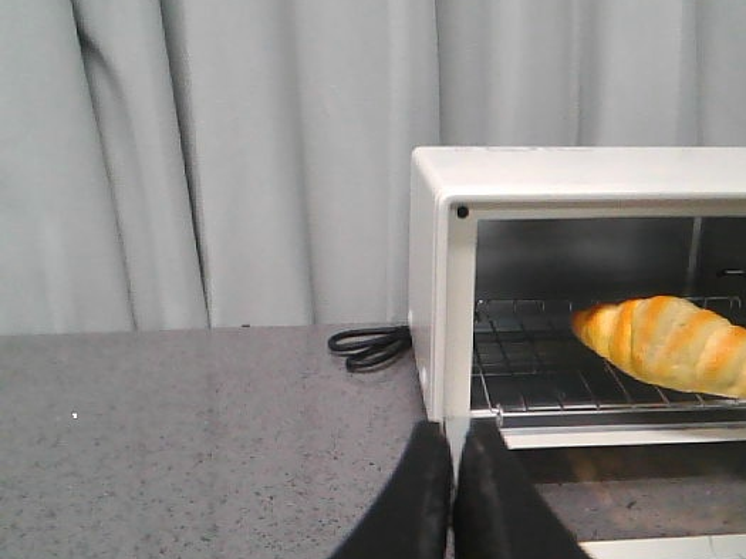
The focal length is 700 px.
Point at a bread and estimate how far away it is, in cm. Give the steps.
Pixel: (671, 343)
Opposite edges: (679, 390), (699, 307)
Size in pixels = sqrt((699 - 679)**2 + (390 - 307)**2) = 85 px
True size ~ 5.7 cm
Distance = focal length * true size / size in pixels = 700 * 5.7 / 85 = 46.9 cm
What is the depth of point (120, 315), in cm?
71.4
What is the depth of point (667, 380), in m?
0.449
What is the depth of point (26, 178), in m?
0.663
